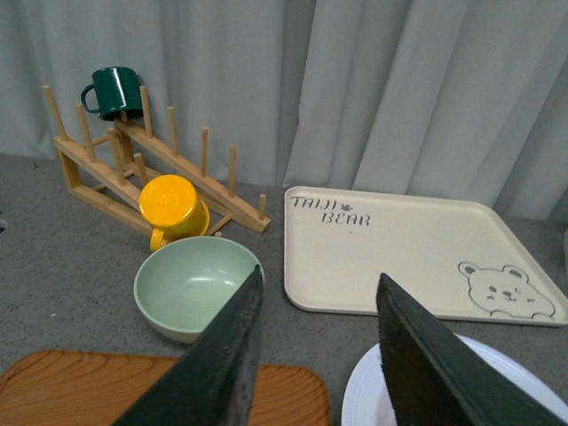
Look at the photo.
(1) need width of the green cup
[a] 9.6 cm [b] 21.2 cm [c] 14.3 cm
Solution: [a]
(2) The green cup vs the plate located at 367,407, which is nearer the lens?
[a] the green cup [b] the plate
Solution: [b]
